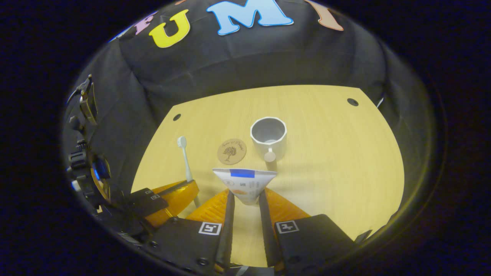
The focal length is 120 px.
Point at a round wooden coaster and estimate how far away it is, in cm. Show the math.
Pixel: (232, 148)
Opposite edges: (218, 156), (246, 146)
Apparent span = √((246 - 218)² + (156 - 146)²) = 30 px
Physical span ≈ 9.6 cm
Distance = focal length · physical span / apparent span = 120 · 9.6 / 30 = 38.4 cm
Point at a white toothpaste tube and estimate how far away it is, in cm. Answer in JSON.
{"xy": [246, 181], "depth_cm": 11.3}
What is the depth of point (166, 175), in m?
0.378
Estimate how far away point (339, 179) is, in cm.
23.2
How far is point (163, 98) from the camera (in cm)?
74.4
